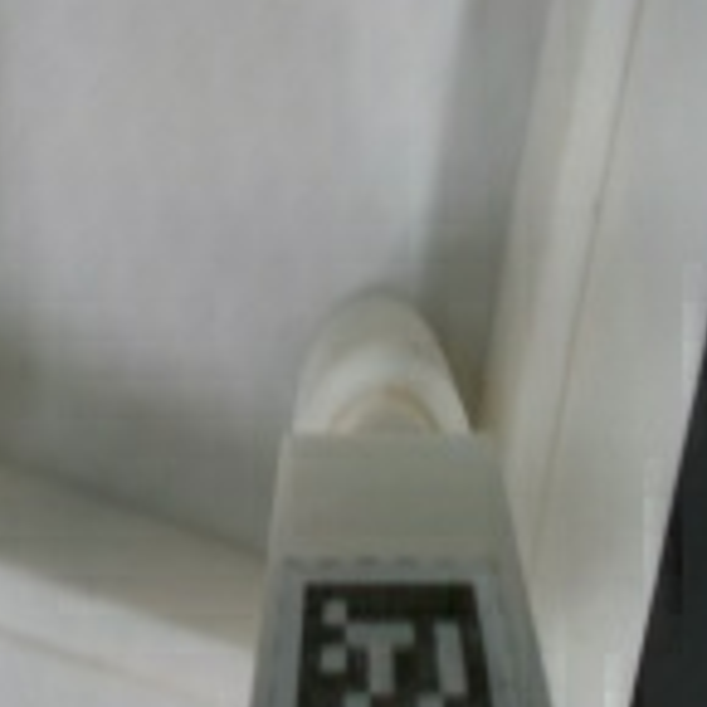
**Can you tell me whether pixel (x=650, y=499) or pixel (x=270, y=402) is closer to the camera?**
pixel (x=650, y=499)

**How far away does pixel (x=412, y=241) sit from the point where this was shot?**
14.9 centimeters

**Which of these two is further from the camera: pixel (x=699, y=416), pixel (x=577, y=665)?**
pixel (x=699, y=416)

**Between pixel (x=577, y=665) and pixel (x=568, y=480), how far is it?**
1.9 centimeters

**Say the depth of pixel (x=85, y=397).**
15.1 centimeters

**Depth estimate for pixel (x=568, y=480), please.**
12.8 centimeters

